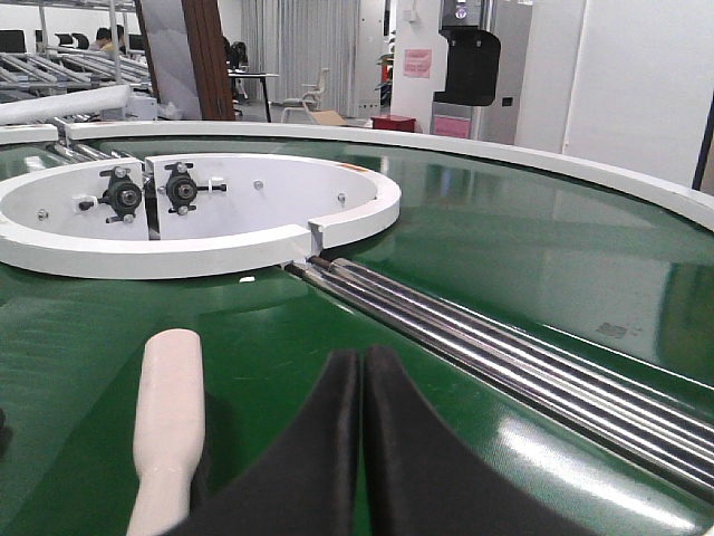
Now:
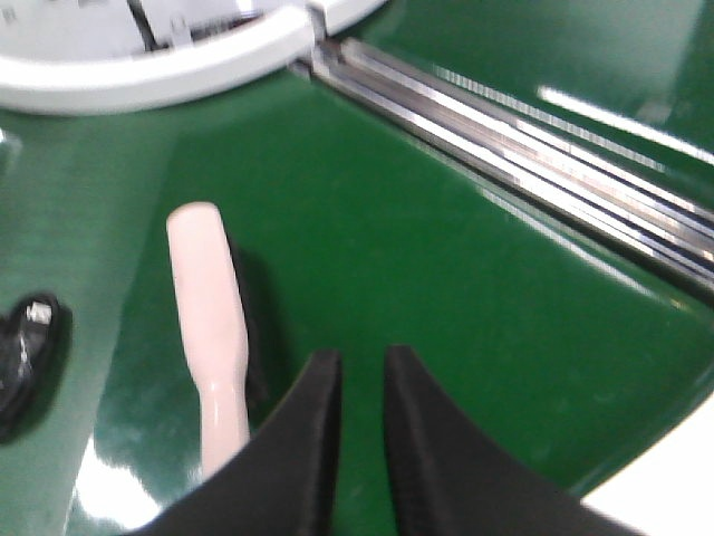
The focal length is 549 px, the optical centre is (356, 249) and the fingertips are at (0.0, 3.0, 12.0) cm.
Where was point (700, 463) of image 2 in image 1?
out of view
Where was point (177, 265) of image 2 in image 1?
[147, 372]
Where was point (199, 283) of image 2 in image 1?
[165, 386]
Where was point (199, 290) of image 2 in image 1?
[163, 392]
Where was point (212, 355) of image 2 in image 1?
[163, 442]
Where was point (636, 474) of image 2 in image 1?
out of view
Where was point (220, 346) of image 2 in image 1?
[174, 435]
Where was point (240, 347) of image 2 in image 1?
[195, 442]
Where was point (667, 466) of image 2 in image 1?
out of view
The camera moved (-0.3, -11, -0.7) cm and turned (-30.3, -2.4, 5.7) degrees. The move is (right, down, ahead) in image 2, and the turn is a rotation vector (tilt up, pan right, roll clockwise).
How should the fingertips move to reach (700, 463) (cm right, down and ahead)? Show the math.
Match in image 1: out of view, so can't triangulate
Depth by eye ≈ 29.2 cm
Right of the camera ≈ 18.1 cm
Down from the camera ≈ 11.4 cm
Offset = (right, down, depth) − fingertips = (18.1, 11.4, 29.2) − (0.0, 3.0, 12.0) = (18.1, 8.4, 17.2) cm
Between the fingers? no
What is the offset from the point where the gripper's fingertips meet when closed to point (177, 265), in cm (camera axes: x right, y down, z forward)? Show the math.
Match in image 1: (147, 372)
Lens distortion: small
With the camera's turn undone = (147, 372) rotated by (30.3, 2.4, -5.7) degrees = (169, 95)
Shift in y = 95 − 265 = -170 px
Pixels from centre = 95 − 249 = -154 px
Depth = (focal length × move down − pixels from centre × move ahead) ÷ shift = (549 × (-11) − (-154) × (-0.7)) ÷ (-170) = (-6039 − 107.8) ÷ (-170) = -6146.8 ÷ (-170) = 36.2 cm
Right of the camera = (x − centre x) × depth ÷ focal length = (177 − 356) × 36.2 ÷ 549 = -11.8 cm
Down from the camera = (y − centre y) × depth ÷ focal length = (265 − 249) × 36.2 ÷ 549 = 1.1 cm
Offset = (right, down, depth) − fingertips = (-11.8, 1.1, 36.2) − (0.0, 3.0, 12.0) = (-11.8, -1.9, 24.2) cm
Between the fingers? no
